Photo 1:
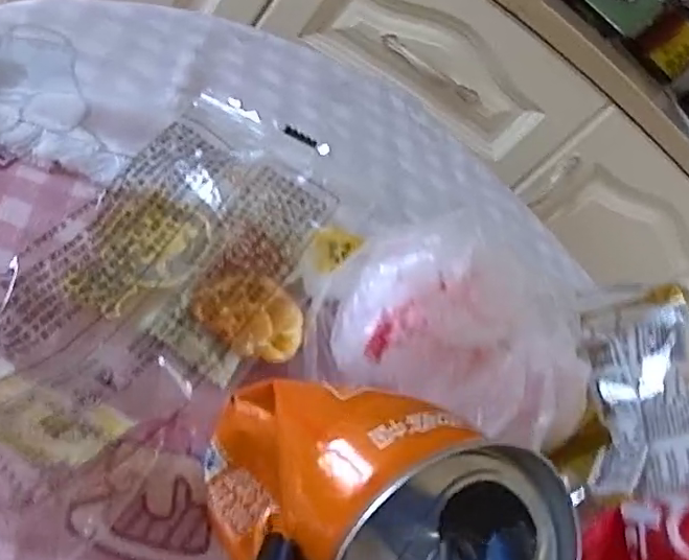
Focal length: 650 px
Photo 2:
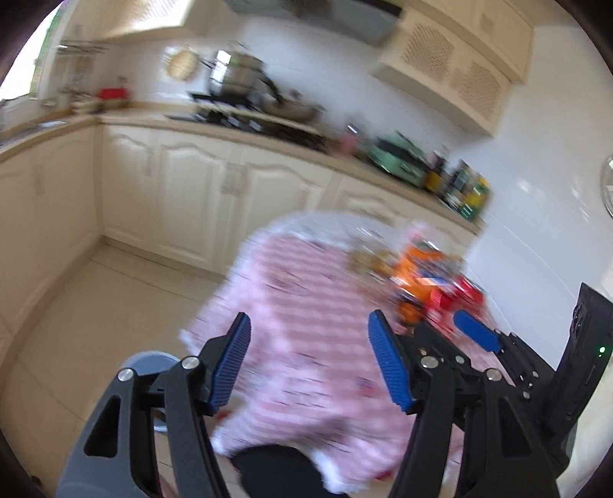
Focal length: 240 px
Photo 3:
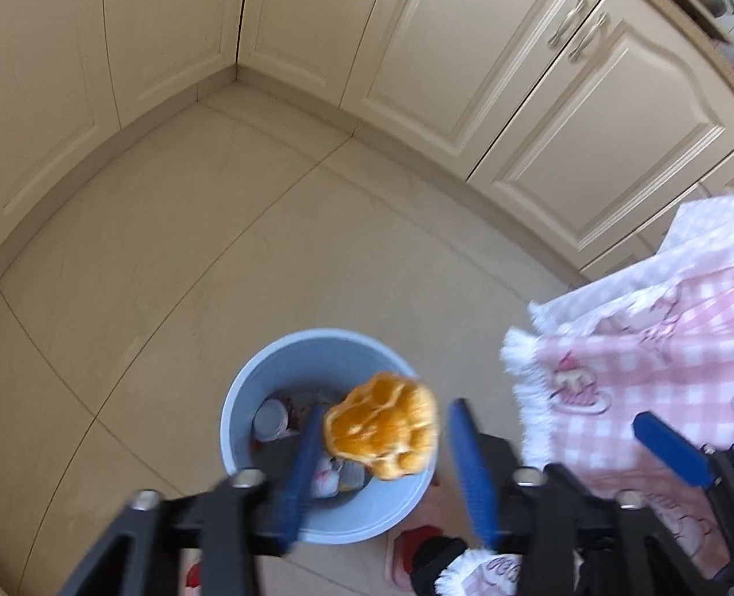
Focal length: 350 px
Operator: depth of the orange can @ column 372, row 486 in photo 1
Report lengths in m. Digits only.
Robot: 0.111
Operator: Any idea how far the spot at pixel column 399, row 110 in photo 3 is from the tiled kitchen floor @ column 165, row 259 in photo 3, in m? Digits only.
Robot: 0.653
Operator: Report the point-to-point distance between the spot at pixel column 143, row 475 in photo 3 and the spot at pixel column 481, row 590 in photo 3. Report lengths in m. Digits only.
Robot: 0.558
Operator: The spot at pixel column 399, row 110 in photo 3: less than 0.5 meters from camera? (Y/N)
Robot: N
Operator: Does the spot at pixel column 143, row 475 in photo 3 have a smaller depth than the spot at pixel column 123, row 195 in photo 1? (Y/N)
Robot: N
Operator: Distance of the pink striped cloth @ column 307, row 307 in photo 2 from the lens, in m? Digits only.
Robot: 0.296
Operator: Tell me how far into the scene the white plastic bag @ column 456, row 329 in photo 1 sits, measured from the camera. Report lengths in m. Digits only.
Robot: 0.200
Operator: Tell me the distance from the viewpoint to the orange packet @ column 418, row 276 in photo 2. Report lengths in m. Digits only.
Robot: 0.364
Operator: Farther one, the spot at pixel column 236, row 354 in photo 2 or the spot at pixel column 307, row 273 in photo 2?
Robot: spot at pixel column 307, row 273 in photo 2
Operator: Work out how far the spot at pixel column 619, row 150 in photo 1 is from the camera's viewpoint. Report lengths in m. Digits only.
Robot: 0.789
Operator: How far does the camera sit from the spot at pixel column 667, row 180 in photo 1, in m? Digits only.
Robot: 0.811
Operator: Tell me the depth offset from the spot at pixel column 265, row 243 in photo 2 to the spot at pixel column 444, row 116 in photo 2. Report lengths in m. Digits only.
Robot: 0.770
